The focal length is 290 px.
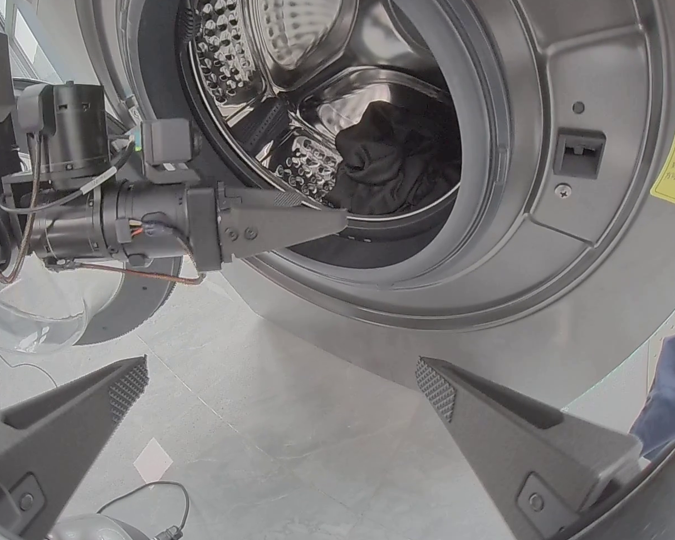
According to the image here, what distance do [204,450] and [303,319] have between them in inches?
13.88

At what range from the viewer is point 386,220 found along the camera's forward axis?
1.038 ft

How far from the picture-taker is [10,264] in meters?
0.122

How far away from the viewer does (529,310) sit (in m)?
0.196

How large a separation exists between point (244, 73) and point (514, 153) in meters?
0.488

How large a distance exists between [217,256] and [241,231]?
2.2cm

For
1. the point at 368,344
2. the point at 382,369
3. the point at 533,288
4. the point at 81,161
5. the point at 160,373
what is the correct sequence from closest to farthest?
the point at 81,161 < the point at 533,288 < the point at 368,344 < the point at 382,369 < the point at 160,373

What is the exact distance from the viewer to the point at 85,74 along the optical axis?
8.19 inches

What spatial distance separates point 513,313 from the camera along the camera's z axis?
21.1 cm

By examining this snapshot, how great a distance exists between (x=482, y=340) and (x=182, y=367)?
0.656 metres

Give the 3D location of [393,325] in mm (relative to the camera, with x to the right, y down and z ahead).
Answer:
(62, 61, 323)

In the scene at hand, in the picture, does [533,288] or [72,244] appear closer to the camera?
[72,244]

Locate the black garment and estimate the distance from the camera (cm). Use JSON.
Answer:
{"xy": [389, 156], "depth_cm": 38.5}

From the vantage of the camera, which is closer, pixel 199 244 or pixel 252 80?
pixel 199 244

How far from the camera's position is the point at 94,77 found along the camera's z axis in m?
0.205

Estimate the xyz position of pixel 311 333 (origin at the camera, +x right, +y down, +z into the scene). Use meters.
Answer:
(-0.045, 0.116, 0.532)

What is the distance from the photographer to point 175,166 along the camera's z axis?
6.49 inches

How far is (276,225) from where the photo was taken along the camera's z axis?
0.153m
